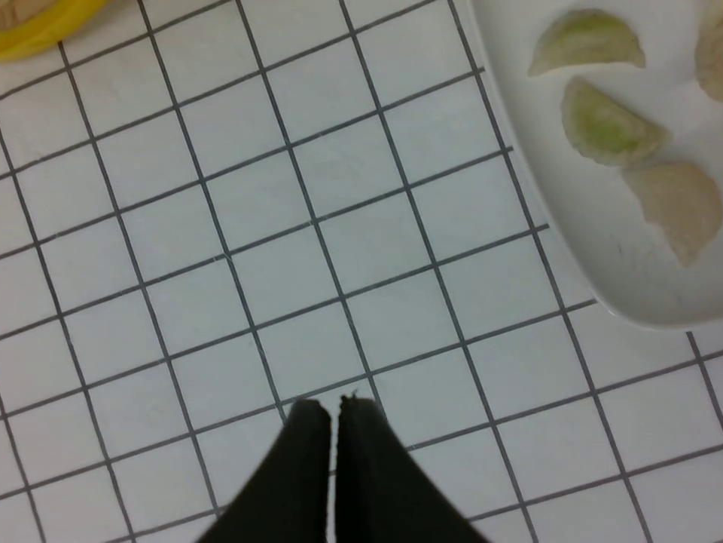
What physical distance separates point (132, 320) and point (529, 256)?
0.20m

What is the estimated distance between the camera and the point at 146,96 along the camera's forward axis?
0.34m

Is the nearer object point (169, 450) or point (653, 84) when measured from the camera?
point (653, 84)

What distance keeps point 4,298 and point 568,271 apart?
0.930ft

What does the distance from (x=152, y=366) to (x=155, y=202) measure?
0.272 ft

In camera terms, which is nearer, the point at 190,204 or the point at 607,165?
the point at 607,165

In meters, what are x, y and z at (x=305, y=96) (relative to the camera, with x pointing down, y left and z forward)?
(-0.086, 0.027, 0.332)

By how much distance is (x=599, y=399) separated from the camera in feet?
1.04

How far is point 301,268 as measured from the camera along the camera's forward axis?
1.088 ft

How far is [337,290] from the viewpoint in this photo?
1.081ft

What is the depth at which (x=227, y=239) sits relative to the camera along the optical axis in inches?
13.20

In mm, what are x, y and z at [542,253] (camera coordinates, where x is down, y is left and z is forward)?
(-8, -83, 321)

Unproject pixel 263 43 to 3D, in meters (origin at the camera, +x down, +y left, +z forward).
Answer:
(-0.112, 0.048, 0.334)

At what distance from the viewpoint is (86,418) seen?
1.121 ft

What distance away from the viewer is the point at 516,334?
322 mm

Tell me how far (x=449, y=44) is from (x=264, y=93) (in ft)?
0.30

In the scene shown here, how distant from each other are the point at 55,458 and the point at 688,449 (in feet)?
1.00

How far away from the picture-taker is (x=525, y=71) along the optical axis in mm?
316

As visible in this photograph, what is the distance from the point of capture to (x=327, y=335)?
33.0 cm

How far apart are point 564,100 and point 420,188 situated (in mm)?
74
